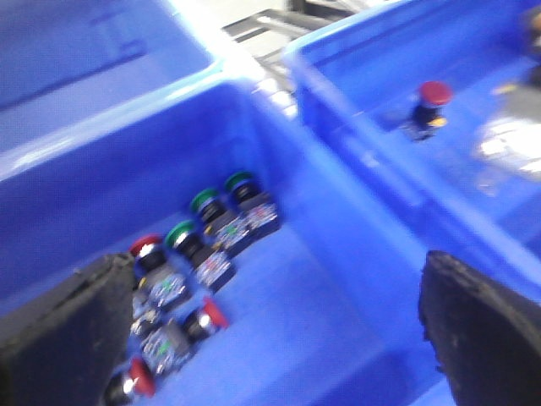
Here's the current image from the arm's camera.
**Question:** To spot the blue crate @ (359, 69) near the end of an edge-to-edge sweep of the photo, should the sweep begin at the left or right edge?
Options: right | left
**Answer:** left

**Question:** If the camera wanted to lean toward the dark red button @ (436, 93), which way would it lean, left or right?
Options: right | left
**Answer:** right

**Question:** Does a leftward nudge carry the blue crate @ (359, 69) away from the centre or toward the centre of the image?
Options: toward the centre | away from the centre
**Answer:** toward the centre

